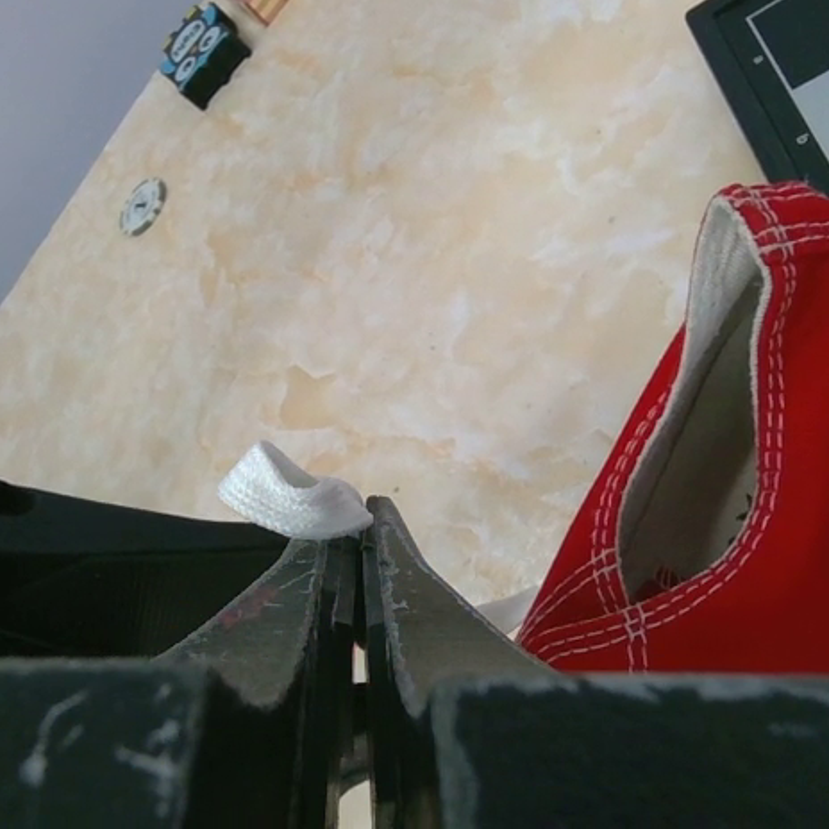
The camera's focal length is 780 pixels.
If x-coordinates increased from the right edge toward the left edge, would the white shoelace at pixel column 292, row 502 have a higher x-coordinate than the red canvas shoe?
Yes.
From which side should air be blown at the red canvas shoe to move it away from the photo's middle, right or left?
Left.
